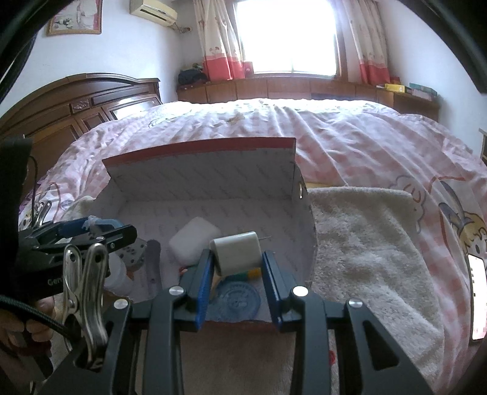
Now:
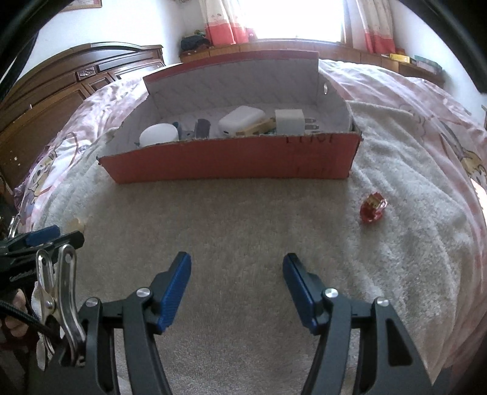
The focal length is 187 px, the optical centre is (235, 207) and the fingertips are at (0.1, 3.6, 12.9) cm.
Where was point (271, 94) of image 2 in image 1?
[238, 189]
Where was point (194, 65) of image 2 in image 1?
[150, 153]
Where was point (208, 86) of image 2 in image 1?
[167, 178]
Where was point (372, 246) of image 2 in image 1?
out of view
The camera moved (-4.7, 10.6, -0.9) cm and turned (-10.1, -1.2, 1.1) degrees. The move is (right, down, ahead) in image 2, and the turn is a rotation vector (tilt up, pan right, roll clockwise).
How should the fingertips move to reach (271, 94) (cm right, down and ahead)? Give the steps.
Match in image 1: (238, 189)
Lens distortion: too large to triangulate
Depth by eye ~ 24.1 cm
Right of the camera ~ 5.5 cm
Down from the camera ~ -17.1 cm
Offset = (right, down, depth) - fingertips = (5.5, -17.1, 24.1) - (0.1, 3.6, 12.9) = (5.4, -20.7, 11.2) cm
Would the fingertips close on that exact spot? no
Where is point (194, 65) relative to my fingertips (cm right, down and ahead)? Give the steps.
Match in image 1: (150, 153)
Lens distortion: too large to triangulate
Depth by eye ~ 21.1 cm
Right of the camera ~ -6.0 cm
Down from the camera ~ -21.1 cm
Offset = (right, down, depth) - fingertips = (-6.0, -21.1, 21.1) - (0.1, 3.6, 12.9) = (-6.1, -24.7, 8.2) cm
Would the fingertips close on that exact spot? no
